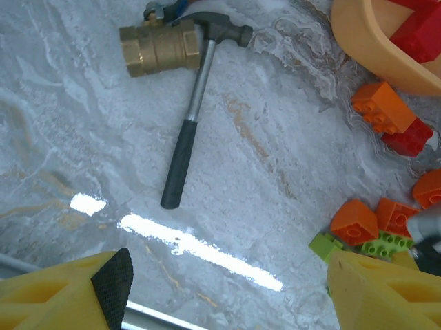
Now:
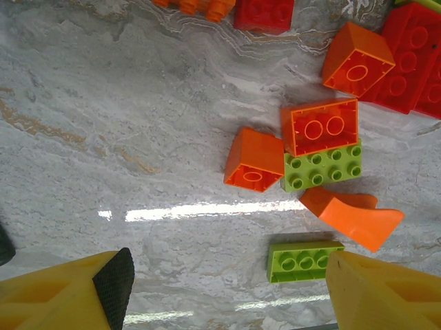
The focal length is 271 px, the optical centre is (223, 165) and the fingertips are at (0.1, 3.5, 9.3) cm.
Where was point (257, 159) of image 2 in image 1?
[366, 222]
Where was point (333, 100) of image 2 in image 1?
[411, 206]
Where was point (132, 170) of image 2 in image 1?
[280, 189]
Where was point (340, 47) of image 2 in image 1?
[431, 180]
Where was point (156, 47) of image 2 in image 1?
[337, 127]
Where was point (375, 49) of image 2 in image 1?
out of view
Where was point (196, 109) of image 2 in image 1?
[336, 172]
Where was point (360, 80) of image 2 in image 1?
[435, 203]
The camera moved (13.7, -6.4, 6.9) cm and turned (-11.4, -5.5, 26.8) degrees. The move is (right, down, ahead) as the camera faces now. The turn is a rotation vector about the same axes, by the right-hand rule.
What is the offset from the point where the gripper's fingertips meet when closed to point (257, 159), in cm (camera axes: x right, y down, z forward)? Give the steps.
Match in image 1: (366, 222)
Lens distortion: small
Corrected for the turn = (366, 222) rotated by (11.4, 5.5, -26.8) degrees = (399, 90)
Shift in x = 399 − 257 = 142 px
Pixels from centre = 399 − 223 = 176 px
Depth = (focal length × move right − pixels from centre × move ahead) ÷ shift = (271 × 13.7 − 176 × 6.9) ÷ 142 = (3712.7 − 1214.4) ÷ 142 = 2498.3 ÷ 142 = 17.6 cm
Right of the camera = (x − centre x) × depth ÷ focal length = (257 − 223) × 17.6 ÷ 271 = 2.2 cm
Down from the camera = (y − centre y) × depth ÷ focal length = (159 − 165) × 17.6 ÷ 271 = -0.4 cm
Offset = (right, down, depth) − fingertips = (2.2, -0.4, 17.6) − (0.1, 3.5, 9.3) = (2.1, -3.9, 8.3) cm
Would the fingertips close on that exact spot? no
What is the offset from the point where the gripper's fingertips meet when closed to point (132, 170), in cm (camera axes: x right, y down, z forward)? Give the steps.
Match in image 1: (280, 189)
Lens distortion: small
Corrected for the turn = (280, 189) rotated by (11.4, 5.5, -26.8) degrees = (300, 101)
Shift in x = 300 − 132 = 168 px
Pixels from centre = 300 − 223 = 77 px
Depth = (focal length × move right − pixels from centre × move ahead) ÷ shift = (271 × 13.7 − 77 × 6.9) ÷ 168 = (3712.7 − 531.3) ÷ 168 = 3181.4 ÷ 168 = 18.9 cm
Right of the camera = (x − centre x) × depth ÷ focal length = (132 − 223) × 18.9 ÷ 271 = -6.3 cm
Down from the camera = (y − centre y) × depth ÷ focal length = (170 − 165) × 18.9 ÷ 271 = 0.3 cm
Offset = (right, down, depth) − fingertips = (-6.3, 0.3, 18.9) − (0.1, 3.5, 9.3) = (-6.4, -3.2, 9.6) cm
Would the fingertips close on that exact spot? no
